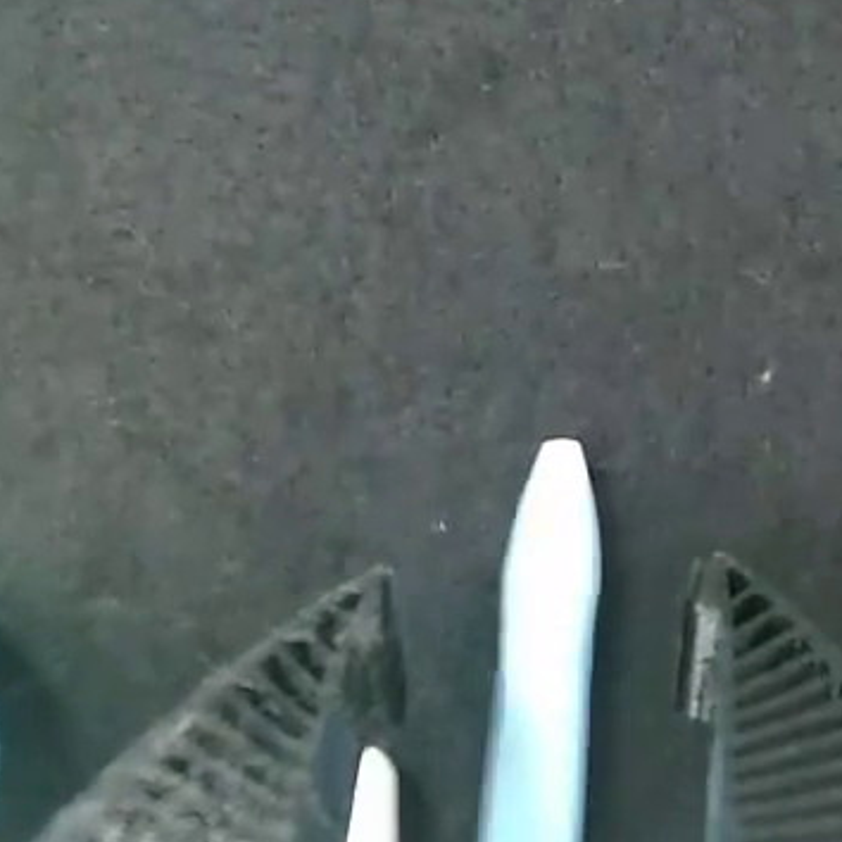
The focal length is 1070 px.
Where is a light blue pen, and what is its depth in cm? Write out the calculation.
Location: (550, 581)
Endpoints: (488, 742), (583, 751)
Size in pixels = √((583 - 488)² + (751 - 742)²) = 95 px
Physical size ≈ 1.3 cm
Distance from the camera = focal length · physical size / size in pixels = 1070 · 1.3 / 95 = 14.6 cm
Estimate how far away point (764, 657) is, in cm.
11.2
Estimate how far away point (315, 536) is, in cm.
15.2
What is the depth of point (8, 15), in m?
0.175
